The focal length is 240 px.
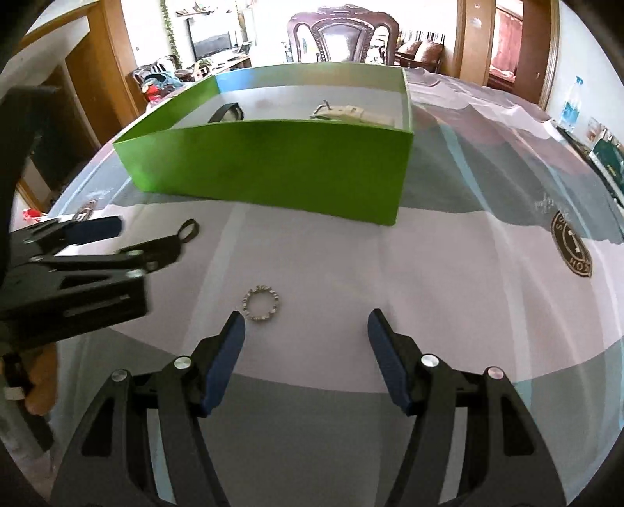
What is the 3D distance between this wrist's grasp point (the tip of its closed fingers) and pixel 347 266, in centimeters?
4.1

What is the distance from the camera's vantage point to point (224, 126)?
0.422ft

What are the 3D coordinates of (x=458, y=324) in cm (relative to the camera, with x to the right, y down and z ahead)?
(8.8, 4.2, 11.7)

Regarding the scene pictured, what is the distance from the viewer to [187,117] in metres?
0.259

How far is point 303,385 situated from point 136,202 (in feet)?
0.825

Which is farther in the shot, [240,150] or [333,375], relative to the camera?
[240,150]

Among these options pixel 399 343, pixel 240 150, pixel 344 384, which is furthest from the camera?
pixel 240 150

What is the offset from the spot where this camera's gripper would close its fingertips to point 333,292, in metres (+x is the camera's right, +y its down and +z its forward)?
(0.013, -0.014, 0.009)

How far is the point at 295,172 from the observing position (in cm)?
14.7

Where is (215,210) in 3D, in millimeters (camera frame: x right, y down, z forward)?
(-79, -36, 190)

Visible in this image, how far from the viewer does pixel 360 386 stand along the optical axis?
10.6 cm

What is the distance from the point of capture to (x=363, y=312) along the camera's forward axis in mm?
129

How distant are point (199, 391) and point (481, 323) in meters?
0.150

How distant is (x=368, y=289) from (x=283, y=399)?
0.257 feet

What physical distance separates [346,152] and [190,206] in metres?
0.148

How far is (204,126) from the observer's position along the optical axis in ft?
0.431

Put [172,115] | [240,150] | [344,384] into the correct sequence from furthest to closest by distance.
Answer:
[172,115] → [240,150] → [344,384]

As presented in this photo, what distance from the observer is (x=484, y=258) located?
0.138 m

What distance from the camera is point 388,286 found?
0.449 feet

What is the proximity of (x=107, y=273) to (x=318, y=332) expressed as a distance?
0.109 meters

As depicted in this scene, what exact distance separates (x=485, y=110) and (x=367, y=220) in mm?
436

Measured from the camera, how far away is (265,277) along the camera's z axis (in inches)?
5.84

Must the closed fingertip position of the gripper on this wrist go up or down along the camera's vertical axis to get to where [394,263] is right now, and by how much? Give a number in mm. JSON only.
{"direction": "up", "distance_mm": 30}

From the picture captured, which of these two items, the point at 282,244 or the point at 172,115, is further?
the point at 172,115

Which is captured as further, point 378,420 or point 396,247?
point 396,247

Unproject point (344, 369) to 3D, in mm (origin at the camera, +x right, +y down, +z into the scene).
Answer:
(19, 60, 112)

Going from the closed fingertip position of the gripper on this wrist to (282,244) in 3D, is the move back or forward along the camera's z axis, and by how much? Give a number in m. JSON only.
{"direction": "forward", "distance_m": 0.032}
